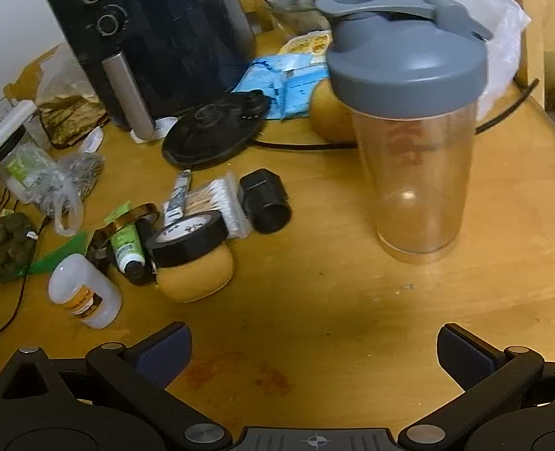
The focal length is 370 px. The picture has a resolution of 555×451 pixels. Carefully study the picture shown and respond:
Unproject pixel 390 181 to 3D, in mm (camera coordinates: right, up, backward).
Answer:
(72, 28, -233)

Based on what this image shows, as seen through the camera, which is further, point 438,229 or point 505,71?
point 505,71

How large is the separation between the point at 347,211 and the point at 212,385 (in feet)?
0.639

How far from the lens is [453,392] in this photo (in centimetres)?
21.9

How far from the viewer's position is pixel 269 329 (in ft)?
0.972

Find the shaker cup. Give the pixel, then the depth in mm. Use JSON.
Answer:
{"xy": [413, 120], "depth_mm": 176}

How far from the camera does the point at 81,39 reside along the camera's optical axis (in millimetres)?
454

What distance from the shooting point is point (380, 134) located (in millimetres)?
200

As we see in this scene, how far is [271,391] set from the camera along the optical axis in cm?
26.2

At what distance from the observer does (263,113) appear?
18.07 inches

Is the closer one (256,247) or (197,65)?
(256,247)

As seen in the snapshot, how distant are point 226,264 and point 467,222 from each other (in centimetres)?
21.0

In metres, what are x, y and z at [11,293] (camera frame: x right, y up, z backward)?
(-0.393, -0.093, -0.447)

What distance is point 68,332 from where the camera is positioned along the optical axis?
0.365 meters

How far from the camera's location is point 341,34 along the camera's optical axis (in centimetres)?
17.4

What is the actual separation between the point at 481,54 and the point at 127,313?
14.40 inches

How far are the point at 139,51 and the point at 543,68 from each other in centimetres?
54.0

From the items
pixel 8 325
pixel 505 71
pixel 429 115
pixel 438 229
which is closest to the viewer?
pixel 429 115
